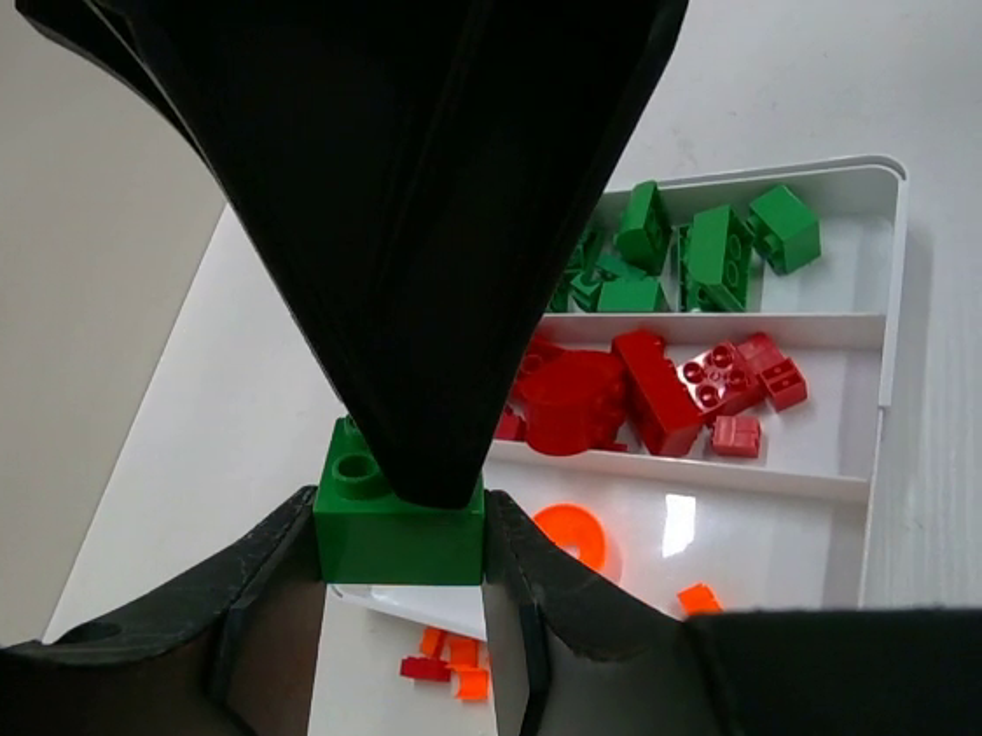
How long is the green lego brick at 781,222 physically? 44 millimetres.
